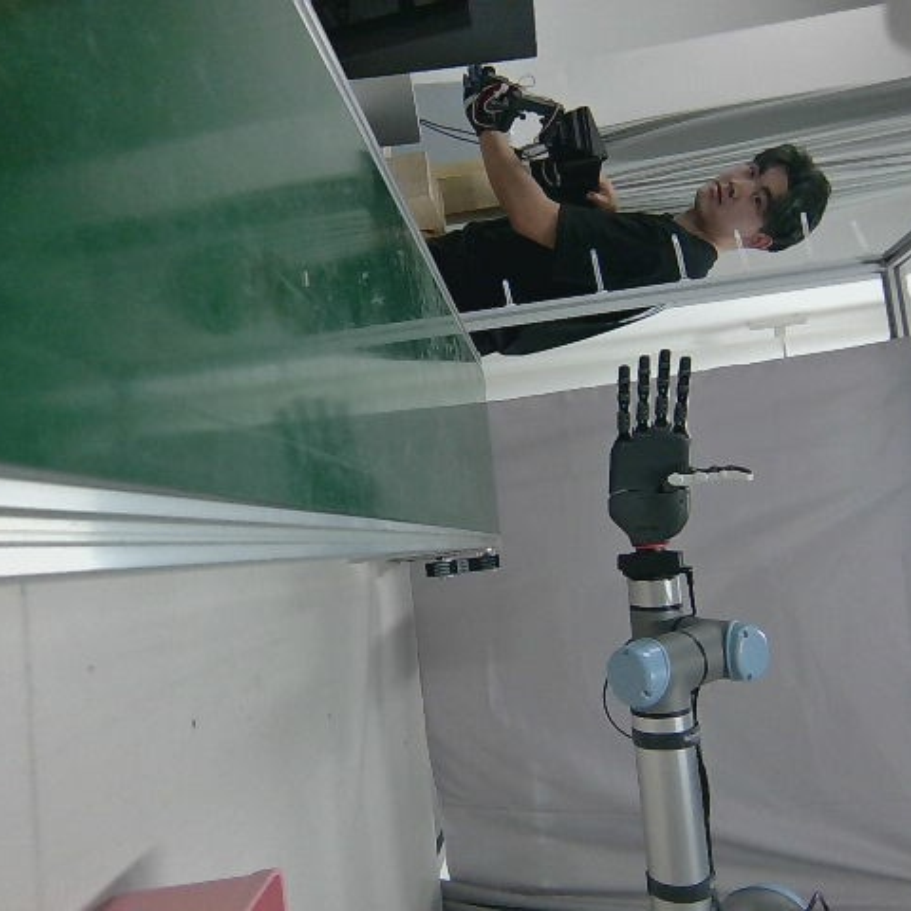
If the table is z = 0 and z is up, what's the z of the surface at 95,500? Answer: Its height is 0 millimetres.
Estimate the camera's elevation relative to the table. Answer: The camera is at 95 millimetres.
